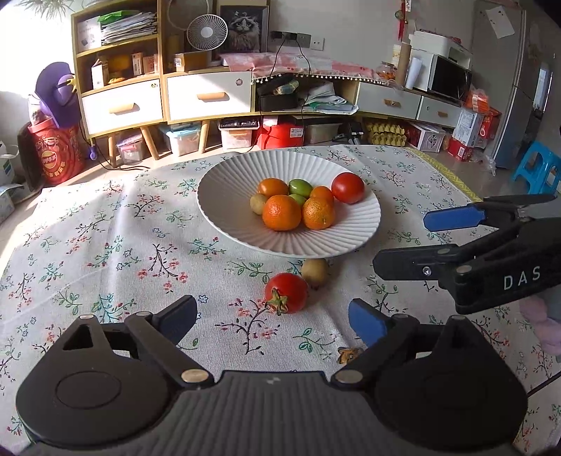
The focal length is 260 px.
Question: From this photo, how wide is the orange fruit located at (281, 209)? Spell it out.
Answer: four centimetres

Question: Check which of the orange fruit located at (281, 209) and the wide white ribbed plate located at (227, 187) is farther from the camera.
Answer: the wide white ribbed plate

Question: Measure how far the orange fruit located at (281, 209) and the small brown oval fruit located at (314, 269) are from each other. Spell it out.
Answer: seven centimetres

